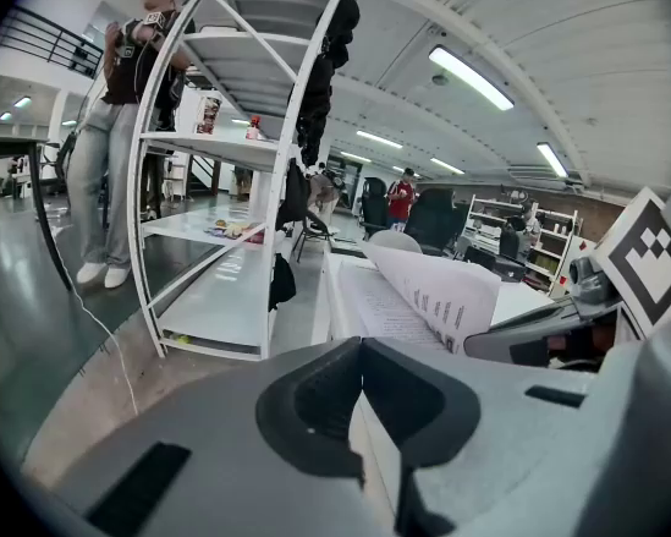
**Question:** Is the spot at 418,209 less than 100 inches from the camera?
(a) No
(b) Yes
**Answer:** (b)

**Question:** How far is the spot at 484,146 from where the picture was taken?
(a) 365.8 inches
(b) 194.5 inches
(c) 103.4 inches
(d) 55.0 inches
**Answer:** (c)

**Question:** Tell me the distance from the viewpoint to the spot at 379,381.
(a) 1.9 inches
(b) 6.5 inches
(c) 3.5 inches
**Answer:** (c)

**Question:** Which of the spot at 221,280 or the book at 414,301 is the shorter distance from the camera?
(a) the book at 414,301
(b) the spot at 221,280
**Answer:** (a)

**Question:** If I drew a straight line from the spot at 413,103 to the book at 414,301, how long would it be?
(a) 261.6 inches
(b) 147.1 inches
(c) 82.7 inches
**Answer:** (b)

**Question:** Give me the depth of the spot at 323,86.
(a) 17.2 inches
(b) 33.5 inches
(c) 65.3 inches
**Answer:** (a)

